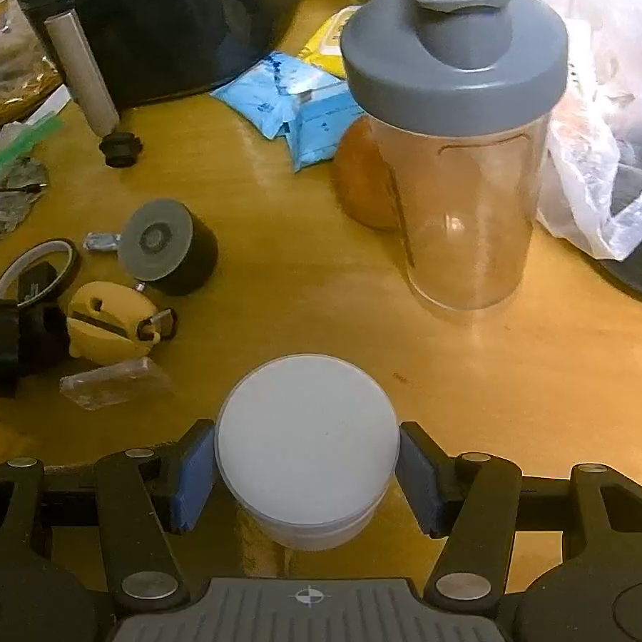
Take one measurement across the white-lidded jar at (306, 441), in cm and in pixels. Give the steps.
Physical size ≈ 4.6 cm
Edge pixels: (247, 376), (372, 515)
Apparent size = √((372 − 247)² + (515 − 376)²) = 187 px
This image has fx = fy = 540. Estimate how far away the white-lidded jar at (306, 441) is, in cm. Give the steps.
Depth = focal length × physical size / apparent size = 540 × 4.6 / 187 = 13.3 cm
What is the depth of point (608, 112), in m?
0.321
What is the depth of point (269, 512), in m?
0.115
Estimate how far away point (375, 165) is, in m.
0.308
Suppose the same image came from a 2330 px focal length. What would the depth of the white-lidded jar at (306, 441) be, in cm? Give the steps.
Depth = focal length × physical size / apparent size = 2330 × 4.6 / 187 = 57.3 cm
